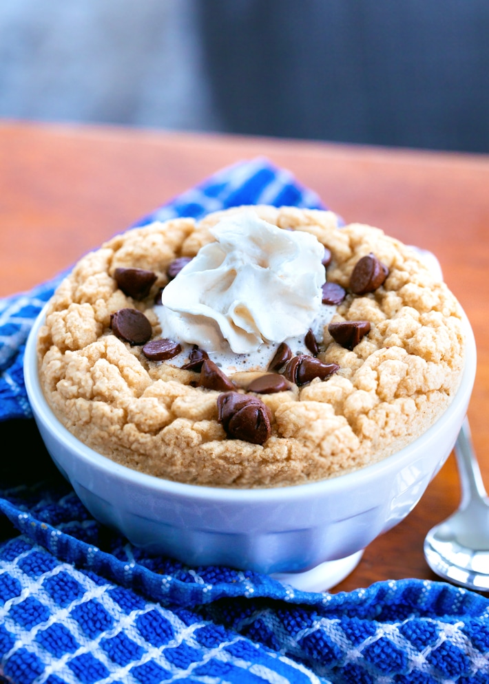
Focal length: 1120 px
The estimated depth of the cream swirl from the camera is 30cm.
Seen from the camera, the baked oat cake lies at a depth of 28cm.
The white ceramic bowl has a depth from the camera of 26cm.
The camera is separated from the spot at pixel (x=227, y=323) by 29cm.
